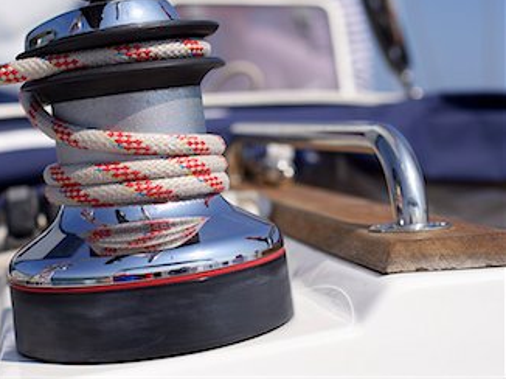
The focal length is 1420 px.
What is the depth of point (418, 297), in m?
0.762
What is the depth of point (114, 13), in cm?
76.3
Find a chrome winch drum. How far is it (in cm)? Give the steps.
Position in the image: (159, 281)
Edge pixels: (112, 2), (159, 356)
Apparent span = √((159 − 112)² + (356 − 2)²) = 357 px
Actual span ≈ 19.0 cm
Depth = focal length × actual span / apparent span = 1420 × 19.0 / 357 = 75.6 cm
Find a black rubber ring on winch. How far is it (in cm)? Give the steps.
Position in the image: (123, 70)
Edge pixels: (24, 84), (221, 59)
Apparent span = √((221 − 24)² + (84 − 59)²) = 199 px
Actual span ≈ 10.7 cm
Depth = focal length × actual span / apparent span = 1420 × 10.7 / 199 = 76.4 cm
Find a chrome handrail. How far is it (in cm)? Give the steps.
Position in the image: (362, 143)
Edge pixels: (236, 123), (449, 224)
Apparent span = √((449 − 236)² + (224 − 123)²) = 236 px
Actual span ≈ 14.5 cm
Depth = focal length × actual span / apparent span = 1420 × 14.5 / 236 = 87.2 cm
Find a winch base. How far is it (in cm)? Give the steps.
Position in the image: (151, 316)
Edge pixels: (17, 334), (291, 300)
Apparent span = √((291 − 17)² + (334 − 300)²) = 276 px
Actual span ≈ 14.5 cm
Depth = focal length × actual span / apparent span = 1420 × 14.5 / 276 = 74.6 cm
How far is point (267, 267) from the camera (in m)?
0.771
